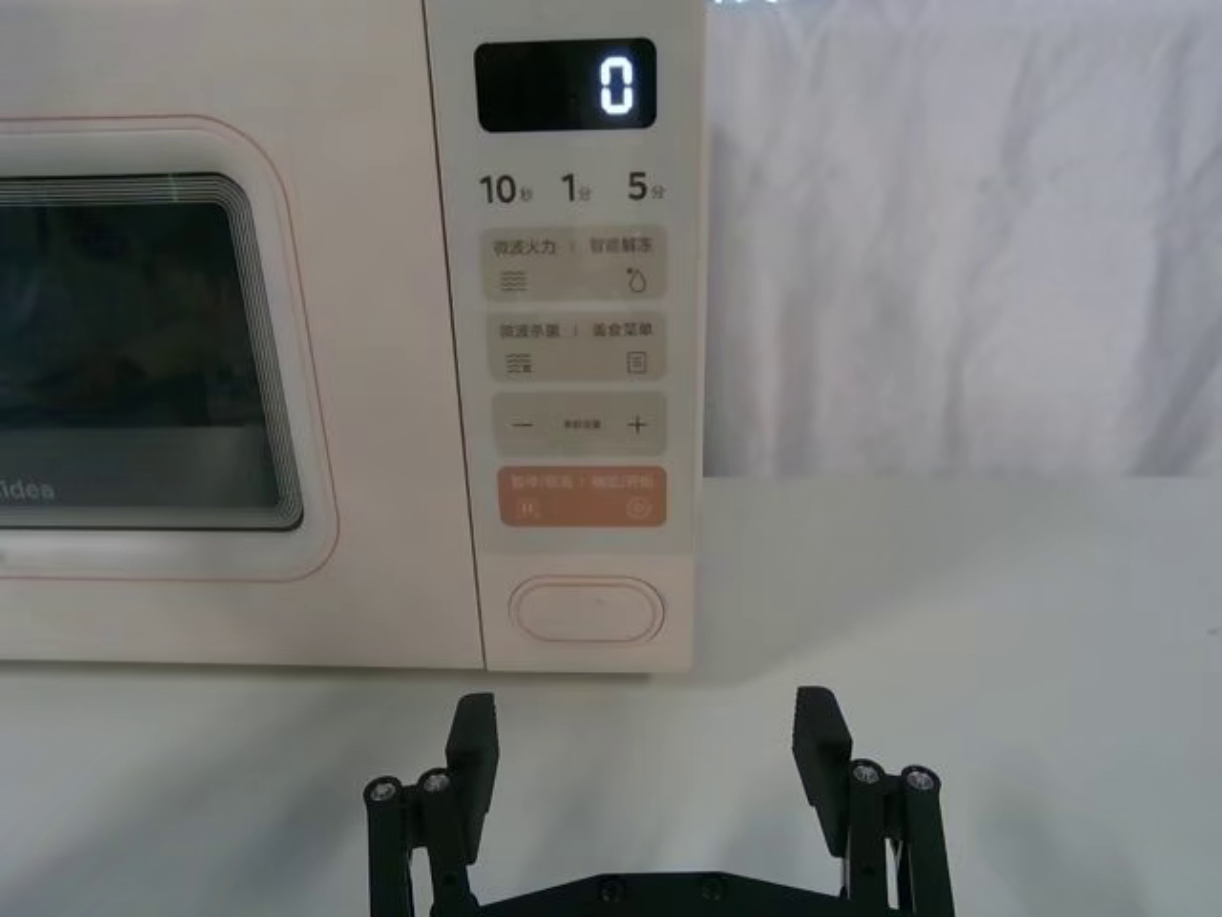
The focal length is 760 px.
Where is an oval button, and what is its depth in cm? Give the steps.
Position in the image: (585, 608)
Edges: (510, 609), (663, 609)
Span in the image = 663 - 510 = 153 px
True span ~ 5.7 cm
Distance from the camera = focal length * true span / span in the image = 760 * 5.7 / 153 = 28.3 cm
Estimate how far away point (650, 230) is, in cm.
23.1
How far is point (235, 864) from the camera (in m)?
0.228
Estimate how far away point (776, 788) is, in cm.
25.5
